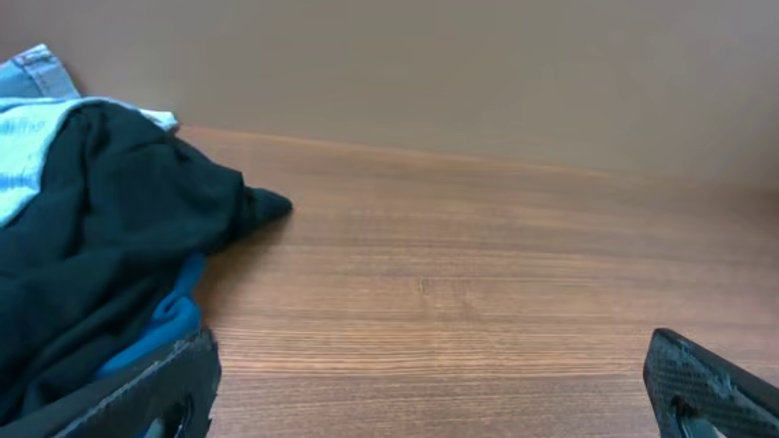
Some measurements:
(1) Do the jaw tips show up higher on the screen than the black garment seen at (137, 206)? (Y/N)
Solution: N
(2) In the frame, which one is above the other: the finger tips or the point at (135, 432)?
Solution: the finger tips
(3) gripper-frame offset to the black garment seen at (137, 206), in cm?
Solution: 20.2 to the left, then 6.6 down, then 19.2 forward
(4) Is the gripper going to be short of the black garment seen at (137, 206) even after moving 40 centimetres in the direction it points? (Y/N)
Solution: N
